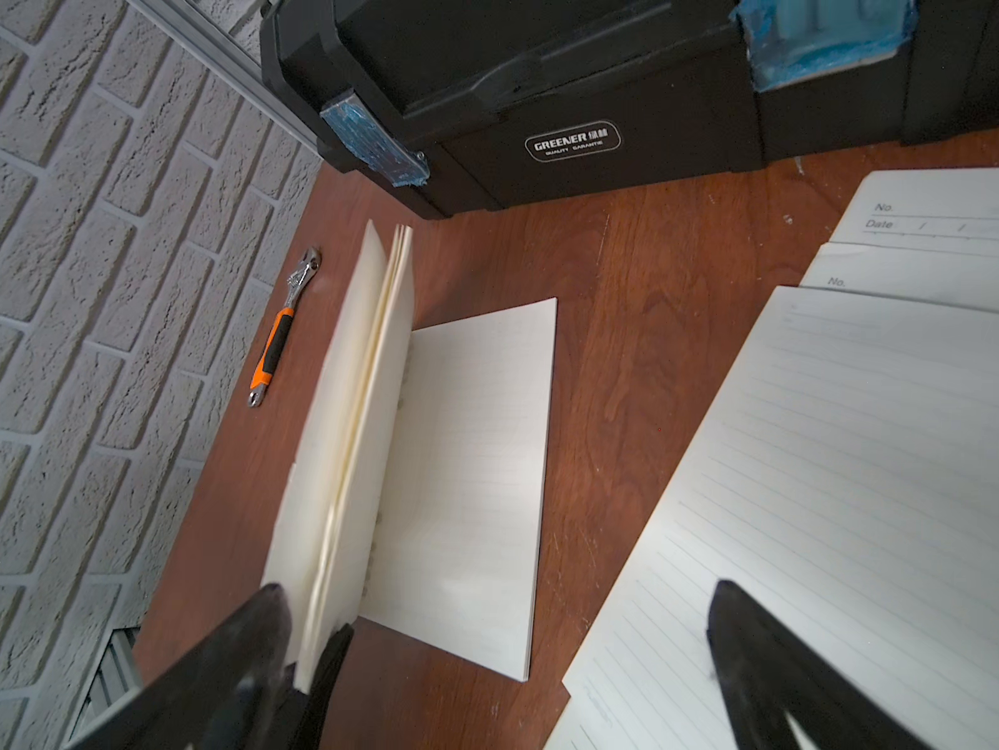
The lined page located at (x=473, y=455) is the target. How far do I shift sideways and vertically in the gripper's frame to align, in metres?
0.021 m to the left, 0.088 m down
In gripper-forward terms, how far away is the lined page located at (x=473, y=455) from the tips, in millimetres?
Approximately 167 mm
